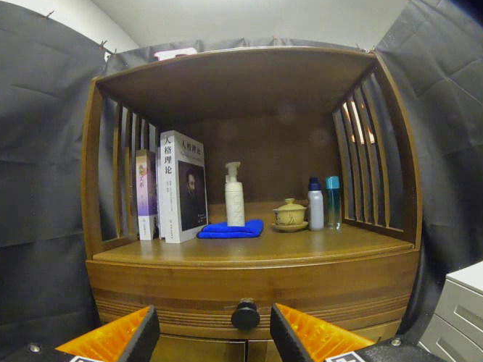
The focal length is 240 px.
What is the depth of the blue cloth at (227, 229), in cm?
52.1
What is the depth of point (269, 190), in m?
0.622
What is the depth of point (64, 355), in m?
0.066
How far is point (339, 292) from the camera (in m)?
0.259
